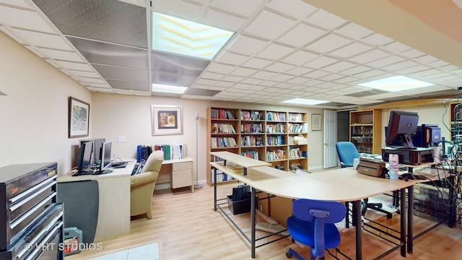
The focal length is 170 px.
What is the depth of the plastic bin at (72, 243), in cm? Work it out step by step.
Endpoints: (73, 226), (73, 254)
Actual span ≈ 32.1 cm
Apparent span = 254 - 226 = 28 px
Distance from the camera = focal length · actual span / apparent span = 170 · 32.1 / 28 = 194.9 cm
